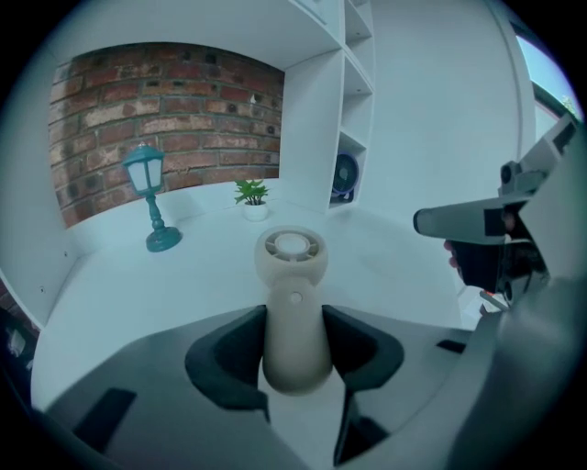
distance camera to the small green potted plant at (250,194)	0.312 metres
real distance the surface at (333,300) to the small green potted plant at (250,194)	0.279 metres
camera-to-surface at (409,221) distance	0.492 metres
farther object (the surface at (296,216) | the surface at (237,306))	the surface at (296,216)
viewer distance to the surface at (295,242)	0.127 metres
the surface at (333,300) distance from lens	0.161 metres
est. distance the surface at (283,245) to the surface at (296,216)	0.278 metres
